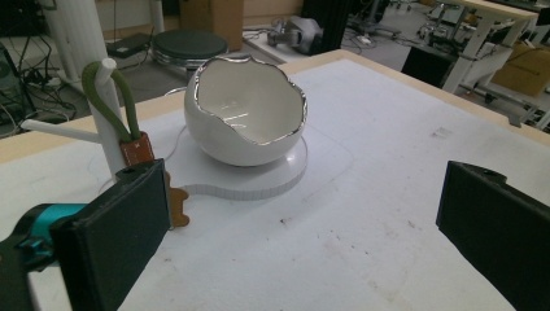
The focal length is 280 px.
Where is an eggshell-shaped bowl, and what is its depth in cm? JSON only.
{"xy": [245, 106], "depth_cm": 35.0}
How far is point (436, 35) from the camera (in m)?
3.212
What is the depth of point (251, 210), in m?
0.292
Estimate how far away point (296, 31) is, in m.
2.348
